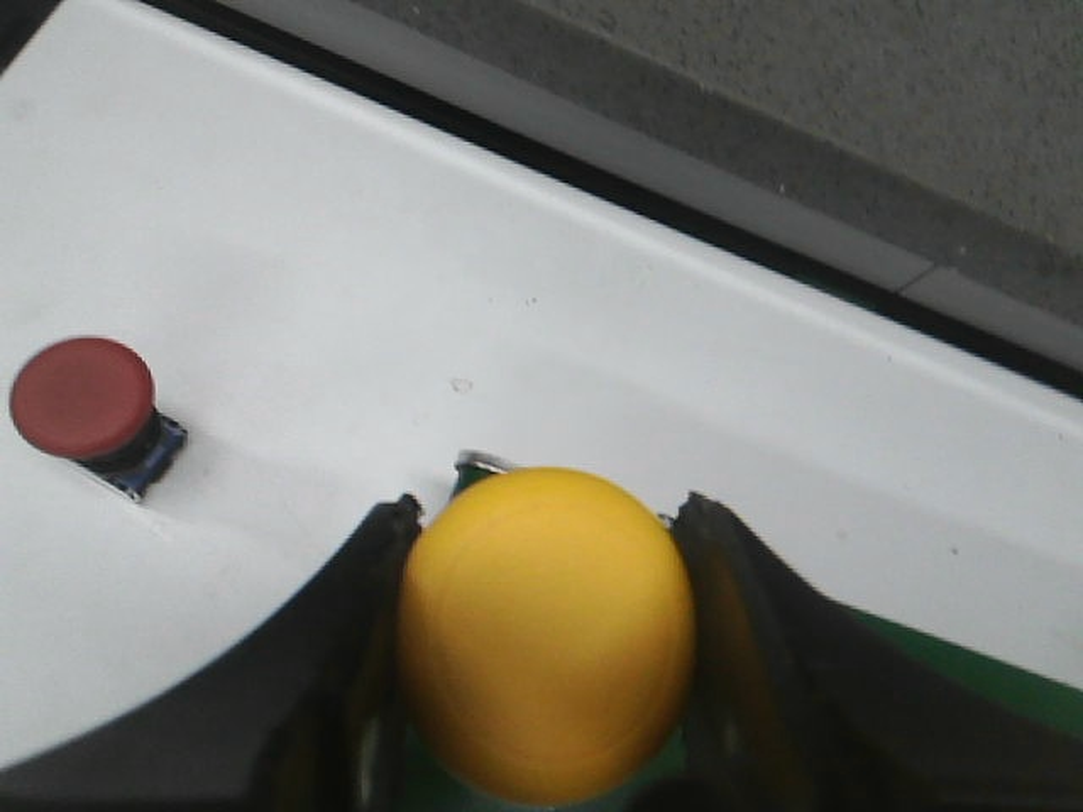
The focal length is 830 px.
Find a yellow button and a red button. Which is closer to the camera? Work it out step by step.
Yellow button: pixel (547, 626), depth: about 9.8 cm
Red button: pixel (85, 393), depth: about 24.7 cm
Compare the depths: 9.8 < 24.7
Answer: yellow button
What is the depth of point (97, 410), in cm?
24.6
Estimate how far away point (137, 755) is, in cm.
6.3
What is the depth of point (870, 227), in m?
0.359
